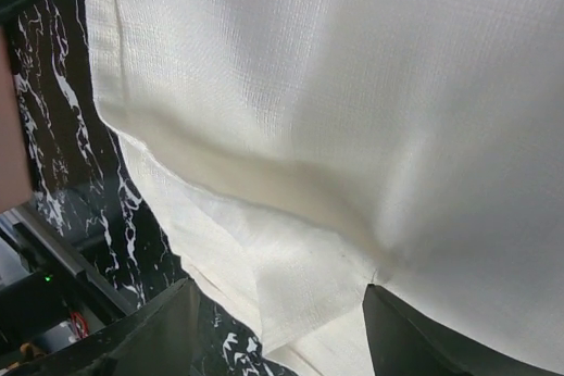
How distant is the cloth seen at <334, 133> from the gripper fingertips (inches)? Around 2.3 in to the cloth seen at <334, 133>.
